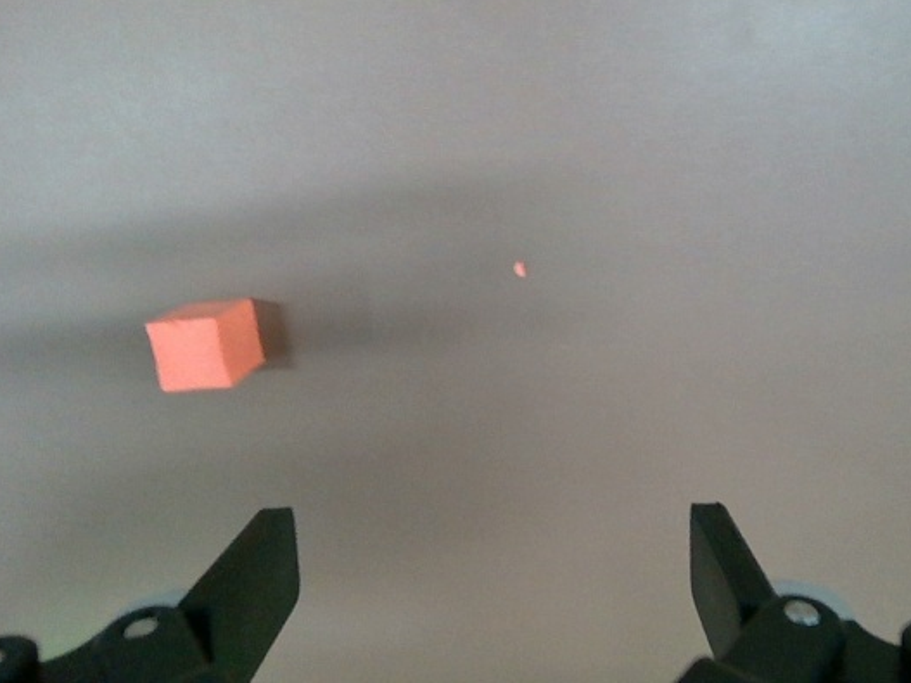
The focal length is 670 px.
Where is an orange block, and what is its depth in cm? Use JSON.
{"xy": [204, 344], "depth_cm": 52.8}
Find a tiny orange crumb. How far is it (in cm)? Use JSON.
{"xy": [521, 268], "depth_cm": 56.5}
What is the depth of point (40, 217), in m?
0.594
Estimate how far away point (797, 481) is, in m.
0.586
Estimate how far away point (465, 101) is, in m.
0.535
